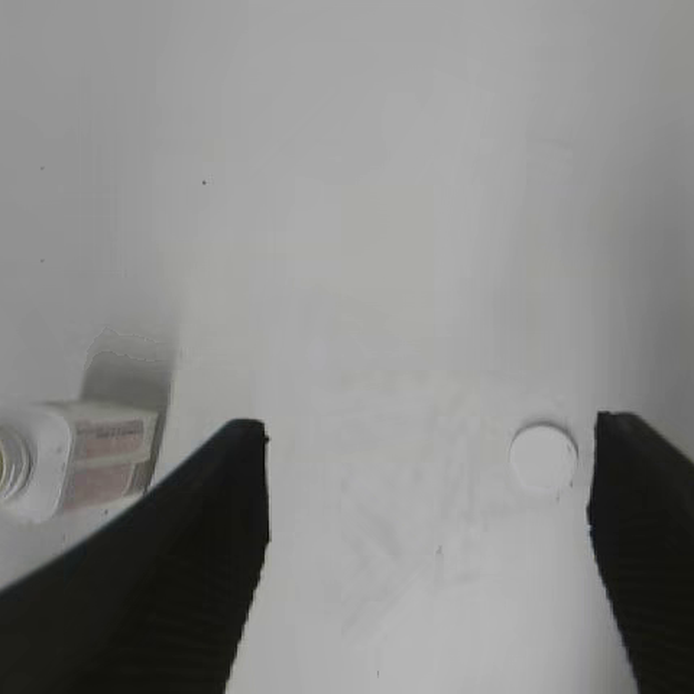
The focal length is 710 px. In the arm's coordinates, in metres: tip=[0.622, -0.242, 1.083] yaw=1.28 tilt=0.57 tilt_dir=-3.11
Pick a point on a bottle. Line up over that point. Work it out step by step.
Bottle: at (49, 459)
Where the gripper would land: (524, 419)
Gap right in the image ≈ -0.232 m
Gap up in the image ≈ -0.016 m
Image right, in the arm's axes = (cos(yaw), sin(yaw)) = (cos(1.28), sin(1.28)) = (0.287, 0.958)
Image up, in the arm's axes = (-sin(yaw), cos(yaw)) = (-0.958, 0.287)
Move = gap right · image right + gap up · image up = -0.232 · (0.287, 0.958) + (-0.016) · (-0.958, 0.287) = (-0.051, -0.227) m
Target = tip + move = (0.622, -0.242) + (-0.051, -0.227) = (0.571, -0.469) m
Length of the move = √((-0.051)² + (-0.227)²) = 0.233 m
Already lined up (within 0.02 m)? 0.233 ≥ 0.02, so no
